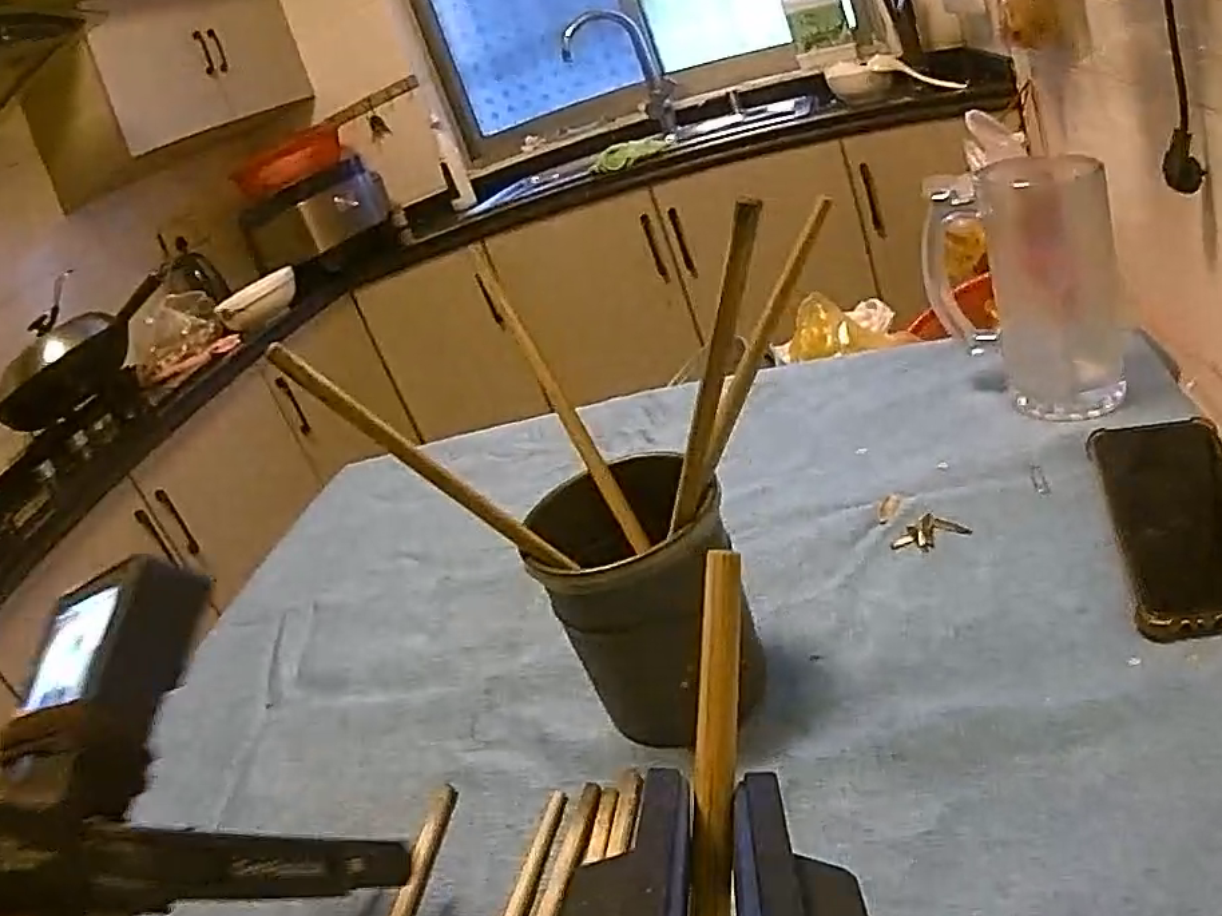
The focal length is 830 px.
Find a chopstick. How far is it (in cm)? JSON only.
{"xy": [608, 482], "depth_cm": 33.5}
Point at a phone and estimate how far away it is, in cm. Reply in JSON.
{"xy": [1203, 559], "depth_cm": 31.9}
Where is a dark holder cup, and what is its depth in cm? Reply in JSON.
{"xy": [631, 614], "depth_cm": 30.0}
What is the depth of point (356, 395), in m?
1.610
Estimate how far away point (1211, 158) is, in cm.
50.4
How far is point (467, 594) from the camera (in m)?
0.484
